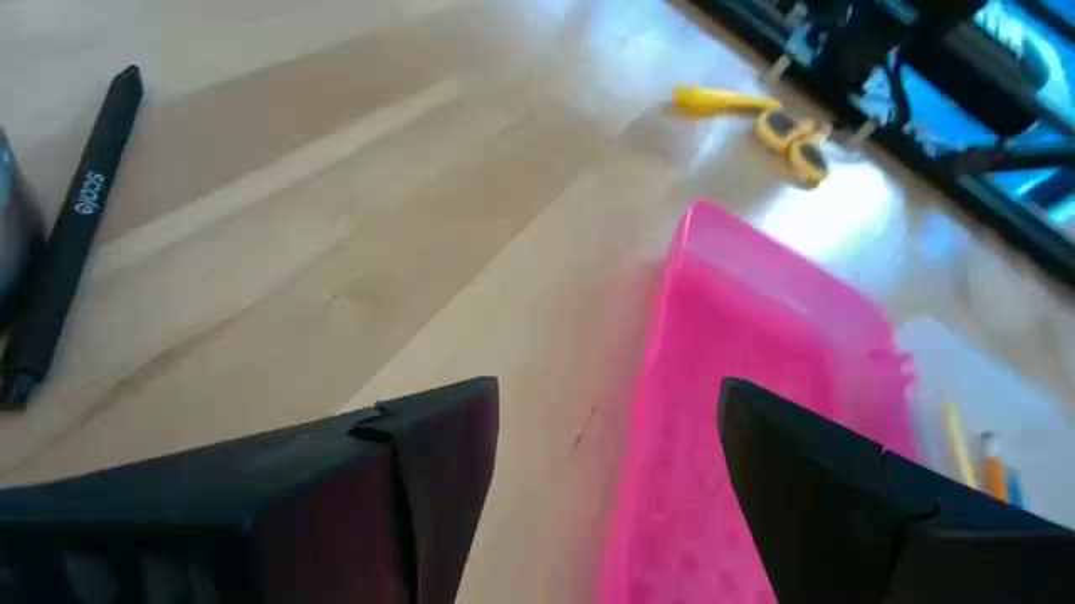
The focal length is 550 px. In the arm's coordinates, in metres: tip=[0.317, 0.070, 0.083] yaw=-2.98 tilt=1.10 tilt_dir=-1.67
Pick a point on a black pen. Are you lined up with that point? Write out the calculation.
Black pen: pixel (68, 234)
Spot straight below the gripper: (450, 529)
Offset right in the image: about -0.134 m
Offset up in the image: about 0.069 m
Image right, in the arm's axes = (cos(yaw), sin(yaw)) = (cos(-2.98), sin(-2.98)) = (-0.987, -0.161)
Image up, in the arm's axes = (-sin(yaw), cos(yaw)) = (0.161, -0.987)
Move = offset right * image right + offset up * image up = -0.134 * (-0.987, -0.161) + 0.069 * (0.161, -0.987) = (0.143, -0.047) m
New position = tip + move = (0.317, 0.070) + (0.143, -0.047) = (0.460, 0.023) m
Distance to move = sqrt(0.143^2 + (-0.047)^2) = 0.151 m
Lined up (within 0.02 m)? 0.151 >= 0.02, so no
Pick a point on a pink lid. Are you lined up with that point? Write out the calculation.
Pink lid: pixel (748, 328)
Spot straight below the gripper: (450, 529)
Offset right in the image: about 0.146 m
Offset up in the image: about 0.118 m
Image right, in the arm's axes = (cos(yaw), sin(yaw)) = (cos(-2.98), sin(-2.98)) = (-0.987, -0.161)
Image up, in the arm's axes = (-sin(yaw), cos(yaw)) = (0.161, -0.987)
Move = offset right * image right + offset up * image up = 0.146 * (-0.987, -0.161) + 0.118 * (0.161, -0.987) = (-0.125, -0.140) m
New position = tip + move = (0.317, 0.070) + (-0.125, -0.140) = (0.192, -0.070) m
Distance to move = sqrt((-0.125)^2 + (-0.140)^2) = 0.188 m
Lined up (within 0.02 m)? 0.188 >= 0.02, so no
